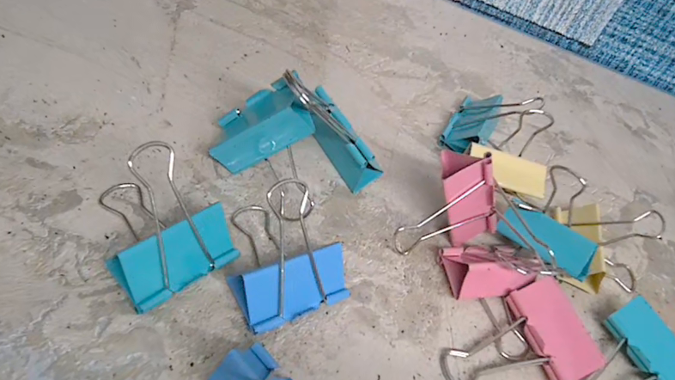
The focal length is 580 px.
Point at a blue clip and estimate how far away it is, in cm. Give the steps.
Pixel: (530, 229)
Edges: (505, 213), (591, 265)
Size in pixels = √((591 − 505)² + (265 − 213)²) = 100 px
Physical size ≈ 5.0 cm
Distance = focal length × physical size / size in pixels = 580 × 5.0 / 100 = 29.0 cm
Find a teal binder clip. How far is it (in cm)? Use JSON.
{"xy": [169, 261], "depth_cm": 23.8}
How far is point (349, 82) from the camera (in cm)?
36.4
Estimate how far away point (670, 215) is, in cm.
40.5
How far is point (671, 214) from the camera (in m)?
0.41
